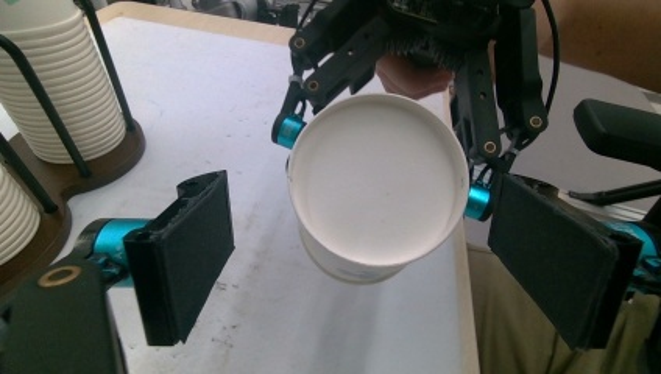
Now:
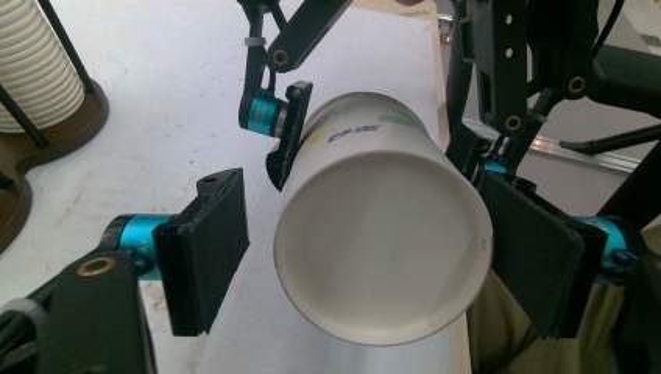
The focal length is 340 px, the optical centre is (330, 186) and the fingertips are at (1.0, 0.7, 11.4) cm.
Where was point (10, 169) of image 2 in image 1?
[55, 195]
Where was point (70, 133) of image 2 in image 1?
[110, 165]
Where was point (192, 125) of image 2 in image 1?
[220, 162]
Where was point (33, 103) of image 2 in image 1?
[83, 138]
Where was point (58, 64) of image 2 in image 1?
[108, 105]
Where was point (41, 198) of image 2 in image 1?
[79, 224]
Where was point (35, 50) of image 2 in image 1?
[92, 93]
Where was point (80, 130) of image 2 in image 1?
[119, 163]
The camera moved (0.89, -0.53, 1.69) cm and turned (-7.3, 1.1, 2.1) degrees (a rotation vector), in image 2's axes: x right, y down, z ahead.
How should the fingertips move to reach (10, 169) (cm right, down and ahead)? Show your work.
Match in image 1: (55, 195)
Lens distortion: small
Corrected for the turn = (55, 195) rotated by (7.3, -1.1, -2.1) degrees = (43, 162)
Shift in x = 43 - 10 = 33 px
Pixels from centre = 43 - 330 = -287 px
Depth = (focal length × move right - pixels from centre × move ahead) / shift = (340 × 0.89 - (-287) × 1.69) / 33 = (302.6 - (-485.03)) / 33 = 787.63 / 33 = 23.9 cm
Right of the camera ≈ -22.8 cm
Down from the camera ≈ -1.3 cm
Offset = (right, down, depth) - fingertips = (-22.8, -1.3, 23.9) - (1.0, 0.7, 11.4) = (-23.8, -2.0, 12.5) cm
Between the fingers? no
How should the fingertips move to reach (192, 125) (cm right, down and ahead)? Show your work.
Match in image 1: (220, 162)
Lens distortion: small
Corrected for the turn = (220, 162) rotated by (7.3, -1.1, -2.1) degrees = (209, 122)
Shift in x = 209 - 192 = 17 px
Pixels from centre = 209 - 330 = -121 px
Depth = (focal length × move right - pixels from centre × move ahead) / shift = (340 × 0.89 - (-121) × 1.69) / 17 = (302.6 - (-204.49)) / 17 = 507.09 / 17 = 29.8 cm
Right of the camera = (x - centre x) × depth / focal length = (192 - 330) × 29.8 / 340 = -12.1 cm
Down from the camera = (y - centre y) × depth / focal length = (125 - 186) × 29.8 / 340 = -5.3 cm
Offset = (right, down, depth) - fingertips = (-12.1, -5.3, 29.8) - (1.0, 0.7, 11.4) = (-13.1, -6.0, 18.4) cm
Between the fingers? no
